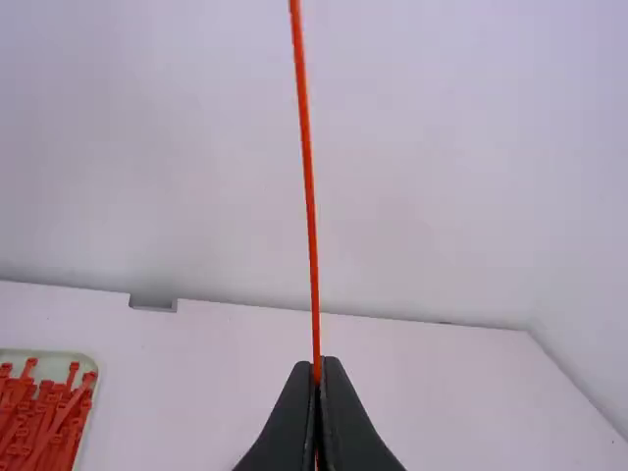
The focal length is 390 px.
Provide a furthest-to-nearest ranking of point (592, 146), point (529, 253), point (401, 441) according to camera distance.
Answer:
point (529, 253)
point (592, 146)
point (401, 441)

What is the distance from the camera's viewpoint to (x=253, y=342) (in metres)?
0.564

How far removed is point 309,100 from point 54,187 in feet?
1.110

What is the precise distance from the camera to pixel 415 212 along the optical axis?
0.640 meters

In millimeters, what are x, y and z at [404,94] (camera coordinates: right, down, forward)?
(123, -200, 529)

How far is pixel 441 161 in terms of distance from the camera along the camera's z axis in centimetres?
60.0

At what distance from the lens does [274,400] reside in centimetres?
49.1

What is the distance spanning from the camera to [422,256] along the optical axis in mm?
697

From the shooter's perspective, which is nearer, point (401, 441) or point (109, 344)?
point (109, 344)

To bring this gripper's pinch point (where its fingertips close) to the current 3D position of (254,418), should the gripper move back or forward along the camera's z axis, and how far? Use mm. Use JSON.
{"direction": "forward", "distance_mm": 366}

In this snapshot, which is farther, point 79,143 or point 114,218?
point 114,218

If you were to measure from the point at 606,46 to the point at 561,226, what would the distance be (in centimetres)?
32.0

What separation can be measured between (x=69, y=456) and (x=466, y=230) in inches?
25.23

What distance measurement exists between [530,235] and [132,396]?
71.8cm

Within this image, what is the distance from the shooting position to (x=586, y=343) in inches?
30.36

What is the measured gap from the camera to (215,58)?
44.4 centimetres

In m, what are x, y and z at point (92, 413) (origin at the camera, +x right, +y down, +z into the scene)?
(-0.233, 0.182, 0.398)

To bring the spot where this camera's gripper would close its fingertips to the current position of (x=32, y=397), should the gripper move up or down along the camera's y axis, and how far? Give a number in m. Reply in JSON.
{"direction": "down", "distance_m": 0.124}

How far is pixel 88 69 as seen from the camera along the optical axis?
0.416 metres

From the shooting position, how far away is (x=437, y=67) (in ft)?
1.703

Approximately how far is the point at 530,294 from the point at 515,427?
0.332 meters

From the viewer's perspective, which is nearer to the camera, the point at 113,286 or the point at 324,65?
the point at 324,65

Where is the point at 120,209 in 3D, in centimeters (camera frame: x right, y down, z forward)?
(-25.9, -4.1, 50.9)

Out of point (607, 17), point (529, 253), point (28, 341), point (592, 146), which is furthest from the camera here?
point (529, 253)

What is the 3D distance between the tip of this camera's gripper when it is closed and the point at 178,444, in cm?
38.5

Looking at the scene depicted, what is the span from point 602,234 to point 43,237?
975 mm

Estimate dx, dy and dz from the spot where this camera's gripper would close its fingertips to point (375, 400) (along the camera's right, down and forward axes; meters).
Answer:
(0.085, 0.195, 0.454)
